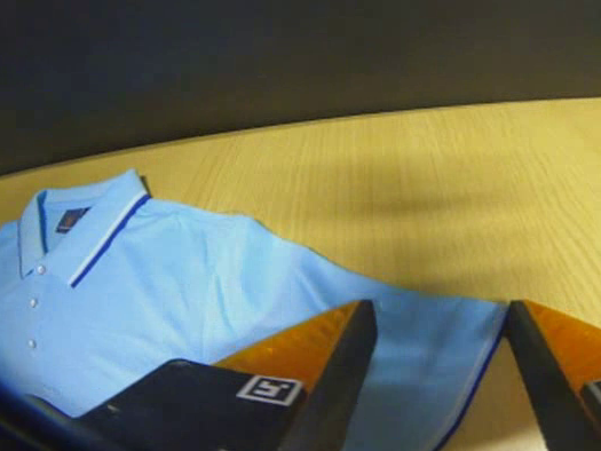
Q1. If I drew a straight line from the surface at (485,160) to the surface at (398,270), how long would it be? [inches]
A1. Approximately 4.2 inches.

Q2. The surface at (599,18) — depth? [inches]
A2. About 5.3 inches from the camera.

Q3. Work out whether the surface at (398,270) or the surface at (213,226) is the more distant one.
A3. I think the surface at (213,226).

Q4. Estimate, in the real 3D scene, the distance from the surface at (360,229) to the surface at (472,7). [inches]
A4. It's about 7.1 inches.

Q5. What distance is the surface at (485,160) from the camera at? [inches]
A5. It's about 7.8 inches away.

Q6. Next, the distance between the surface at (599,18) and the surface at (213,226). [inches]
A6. Around 13.0 inches, point to point.

